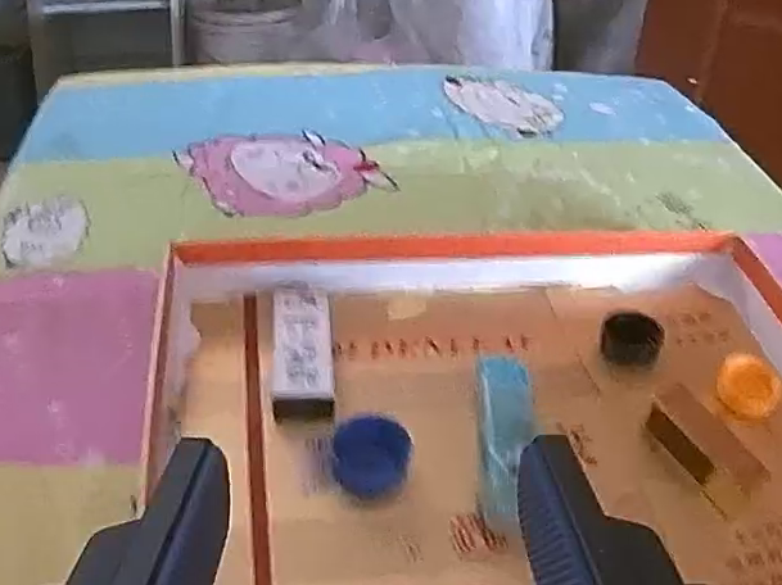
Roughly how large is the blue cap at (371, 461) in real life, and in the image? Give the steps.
Physical size: about 3.2 cm
Opposite edges: (371, 415), (371, 499)
Size in the image = 499 - 415 = 84 px
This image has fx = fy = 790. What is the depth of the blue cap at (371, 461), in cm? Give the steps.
Depth = focal length * physical size / size in the image = 790 * 3.2 / 84 = 30.1 cm
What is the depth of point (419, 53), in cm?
144.8
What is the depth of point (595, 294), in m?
0.400
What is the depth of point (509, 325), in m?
0.374
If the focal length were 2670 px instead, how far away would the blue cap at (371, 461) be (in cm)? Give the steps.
Depth = focal length * physical size / size in the image = 2670 * 3.2 / 84 = 101.7 cm
